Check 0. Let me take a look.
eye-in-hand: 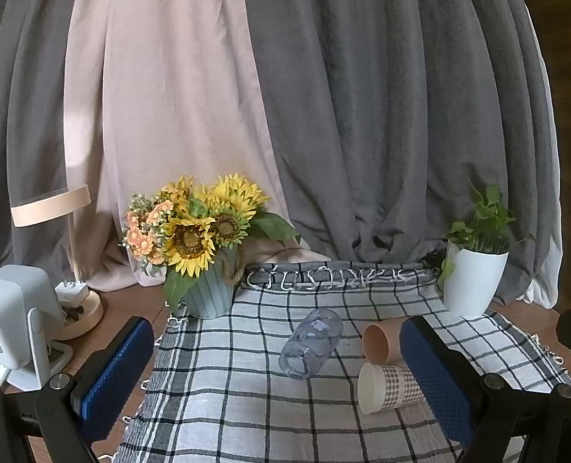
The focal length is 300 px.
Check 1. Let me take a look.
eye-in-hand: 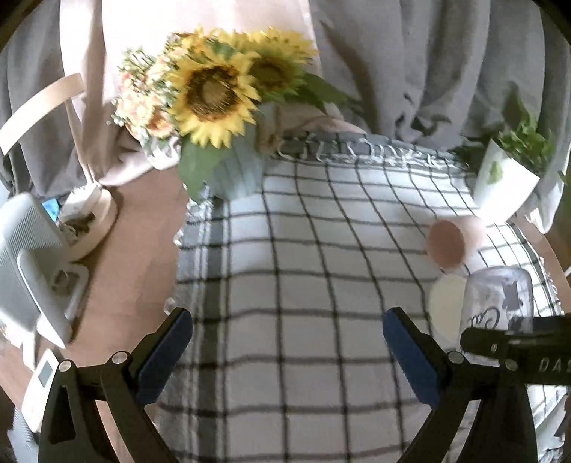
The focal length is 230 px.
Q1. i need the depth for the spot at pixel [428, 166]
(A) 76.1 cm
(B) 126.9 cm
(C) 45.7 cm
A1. C

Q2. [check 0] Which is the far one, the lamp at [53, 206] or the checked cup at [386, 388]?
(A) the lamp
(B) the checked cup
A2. A

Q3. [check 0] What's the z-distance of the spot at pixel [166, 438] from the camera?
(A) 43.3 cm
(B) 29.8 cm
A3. B

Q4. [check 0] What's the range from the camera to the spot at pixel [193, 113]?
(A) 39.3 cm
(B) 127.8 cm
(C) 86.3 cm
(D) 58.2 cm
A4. D

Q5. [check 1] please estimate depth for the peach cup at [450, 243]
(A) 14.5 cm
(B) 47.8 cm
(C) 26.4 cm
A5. C

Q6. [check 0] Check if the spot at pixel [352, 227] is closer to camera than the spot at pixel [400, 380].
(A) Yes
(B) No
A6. B

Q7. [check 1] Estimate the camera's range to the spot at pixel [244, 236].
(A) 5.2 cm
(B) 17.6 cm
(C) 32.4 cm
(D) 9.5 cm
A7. C

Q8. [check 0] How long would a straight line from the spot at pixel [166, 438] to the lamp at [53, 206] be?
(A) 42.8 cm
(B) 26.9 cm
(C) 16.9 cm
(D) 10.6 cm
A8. A

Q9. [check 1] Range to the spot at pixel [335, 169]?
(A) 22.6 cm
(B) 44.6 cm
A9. B

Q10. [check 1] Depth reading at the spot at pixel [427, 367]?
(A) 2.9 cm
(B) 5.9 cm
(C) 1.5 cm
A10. B

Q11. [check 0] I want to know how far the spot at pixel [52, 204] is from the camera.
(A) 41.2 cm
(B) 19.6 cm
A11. A

